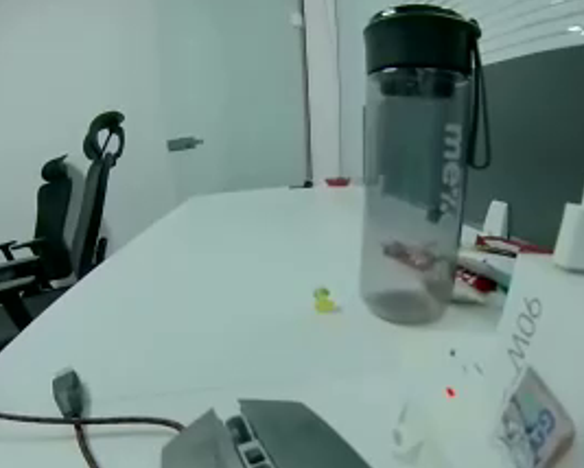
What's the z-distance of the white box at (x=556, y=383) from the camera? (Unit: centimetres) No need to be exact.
6cm

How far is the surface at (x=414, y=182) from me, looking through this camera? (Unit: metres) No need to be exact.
0.20m

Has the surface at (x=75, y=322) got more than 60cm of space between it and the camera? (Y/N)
N

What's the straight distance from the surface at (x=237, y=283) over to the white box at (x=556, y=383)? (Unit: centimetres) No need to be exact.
29cm

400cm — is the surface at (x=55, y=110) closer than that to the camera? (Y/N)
Y

